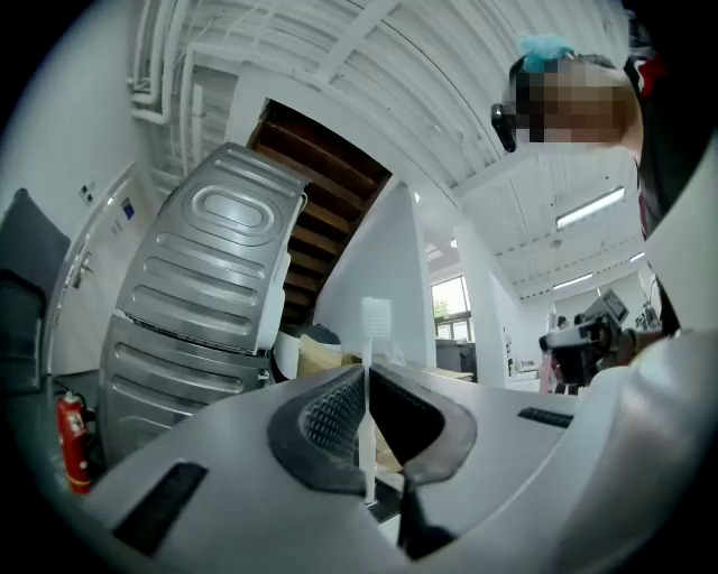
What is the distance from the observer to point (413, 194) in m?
1.43

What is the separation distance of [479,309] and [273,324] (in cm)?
169.6

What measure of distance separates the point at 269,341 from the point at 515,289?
5.58 metres

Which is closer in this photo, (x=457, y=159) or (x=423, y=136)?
(x=423, y=136)

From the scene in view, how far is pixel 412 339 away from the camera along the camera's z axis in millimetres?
967

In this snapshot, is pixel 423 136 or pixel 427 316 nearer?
pixel 427 316

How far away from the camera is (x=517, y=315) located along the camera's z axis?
13.849ft

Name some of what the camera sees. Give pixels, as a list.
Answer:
- white toothbrush (367, 381)

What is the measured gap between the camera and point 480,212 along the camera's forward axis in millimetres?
1865

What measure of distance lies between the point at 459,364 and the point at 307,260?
1.83 m

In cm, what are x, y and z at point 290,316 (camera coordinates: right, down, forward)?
(-95.1, 43.4, 214.2)

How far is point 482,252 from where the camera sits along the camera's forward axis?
156.6 centimetres

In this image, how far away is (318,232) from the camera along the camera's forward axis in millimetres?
1731

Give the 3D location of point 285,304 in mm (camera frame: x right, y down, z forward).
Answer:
(-974, 259, 2064)

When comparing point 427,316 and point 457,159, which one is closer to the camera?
point 427,316

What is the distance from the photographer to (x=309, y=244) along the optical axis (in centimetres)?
169.1

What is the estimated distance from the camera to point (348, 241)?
5.882ft

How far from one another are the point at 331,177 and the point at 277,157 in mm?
514
